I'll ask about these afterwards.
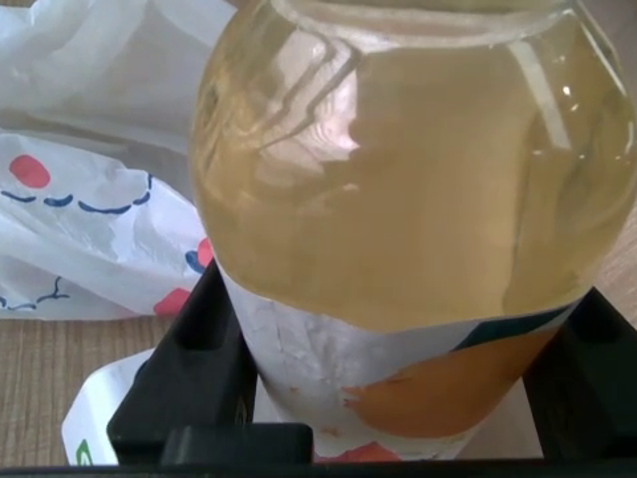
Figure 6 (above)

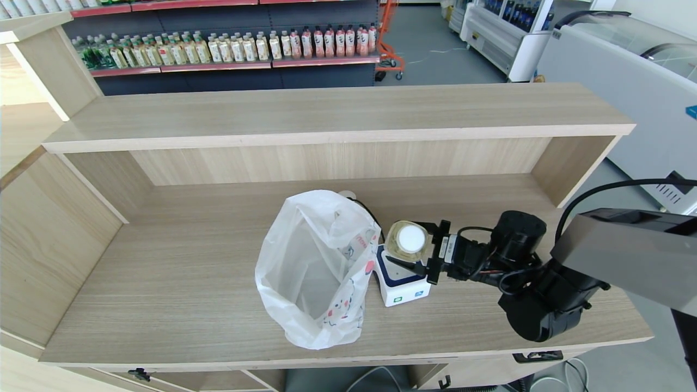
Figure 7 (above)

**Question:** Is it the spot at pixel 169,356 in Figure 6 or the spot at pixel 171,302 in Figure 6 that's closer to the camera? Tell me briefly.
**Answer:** The closer one is the spot at pixel 169,356 in Figure 6.

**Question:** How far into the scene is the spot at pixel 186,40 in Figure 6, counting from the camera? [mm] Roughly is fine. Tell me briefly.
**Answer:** Maybe 293mm.

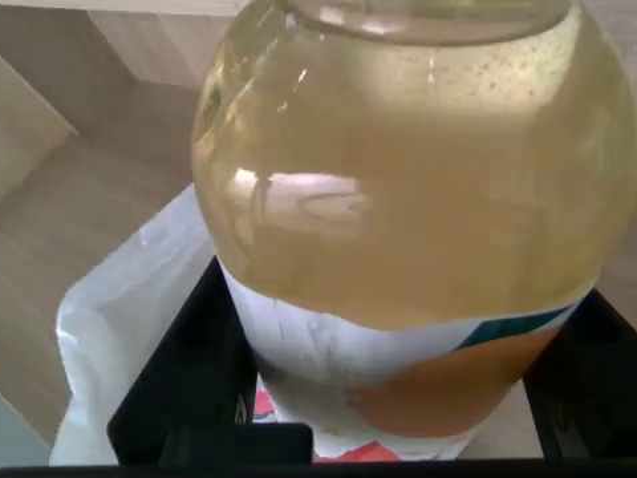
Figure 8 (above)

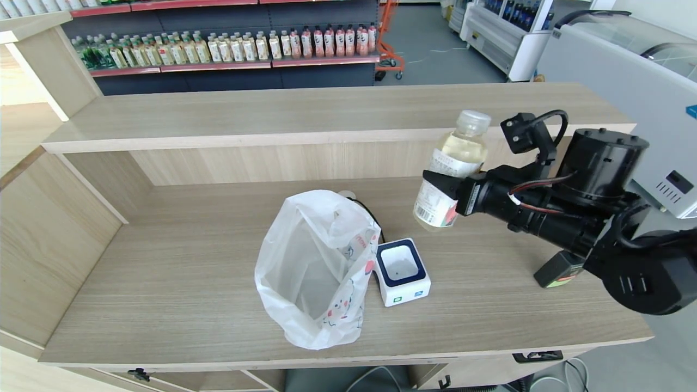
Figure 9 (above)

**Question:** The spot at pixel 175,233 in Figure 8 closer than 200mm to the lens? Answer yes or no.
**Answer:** no

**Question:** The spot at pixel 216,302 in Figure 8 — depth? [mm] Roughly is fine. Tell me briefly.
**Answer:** The spot at pixel 216,302 in Figure 8 sits about 96mm away.

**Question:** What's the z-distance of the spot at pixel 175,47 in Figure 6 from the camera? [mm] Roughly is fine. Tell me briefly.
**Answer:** About 295mm from the camera.

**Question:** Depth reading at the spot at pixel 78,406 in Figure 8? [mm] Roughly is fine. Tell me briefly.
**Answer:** 371mm from the camera.

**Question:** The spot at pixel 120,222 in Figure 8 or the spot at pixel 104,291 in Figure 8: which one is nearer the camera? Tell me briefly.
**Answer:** The spot at pixel 104,291 in Figure 8 is closer to the camera.

